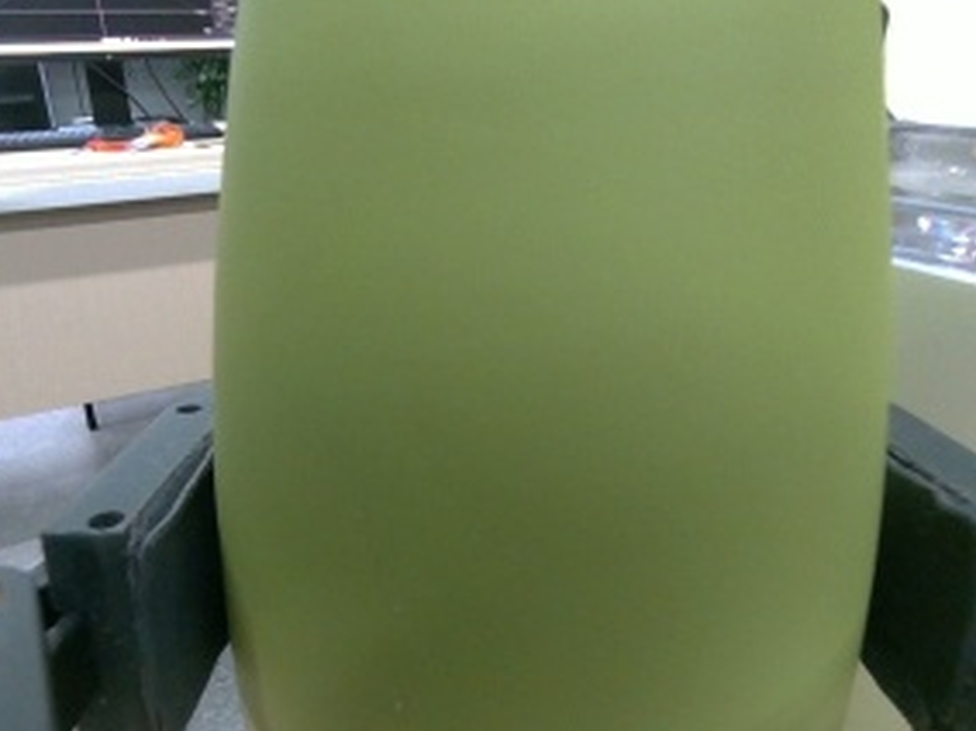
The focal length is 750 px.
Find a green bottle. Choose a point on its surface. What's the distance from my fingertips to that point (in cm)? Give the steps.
Where the fingertips would meet: pixel (525, 422), depth ~ 11.4 cm
Green bottle: pixel (550, 374), depth ~ 5.5 cm
Ahead = object depth - fingertip depth = 5.5 - 11.4 = -5.9 cm
Right of the fingertips ~ -0.3 cm
Down from the fingertips ~ -0.7 cm
Total distance = sqrt(ahead**2 + right**2 + down**2) = sqrt((-5.9)**2 + (-0.3)**2 + (-0.7)**2) = 5.9 cm
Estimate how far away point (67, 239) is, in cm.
120.9
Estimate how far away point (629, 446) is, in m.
0.056
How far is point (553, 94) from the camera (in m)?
0.053
